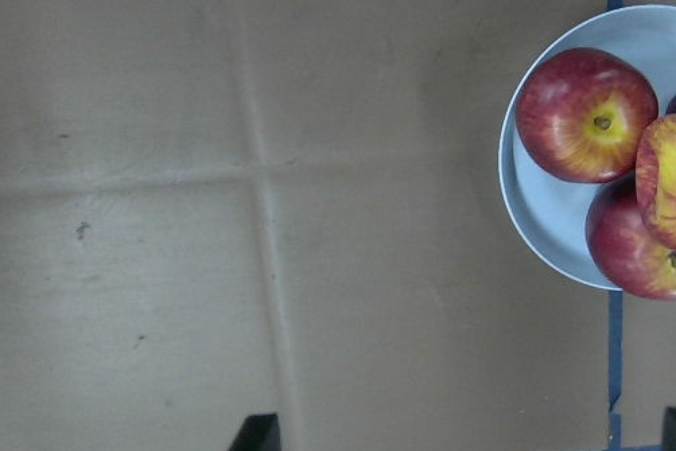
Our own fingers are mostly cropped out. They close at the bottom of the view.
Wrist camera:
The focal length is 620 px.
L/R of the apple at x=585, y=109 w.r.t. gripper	right
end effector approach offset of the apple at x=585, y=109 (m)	0.185
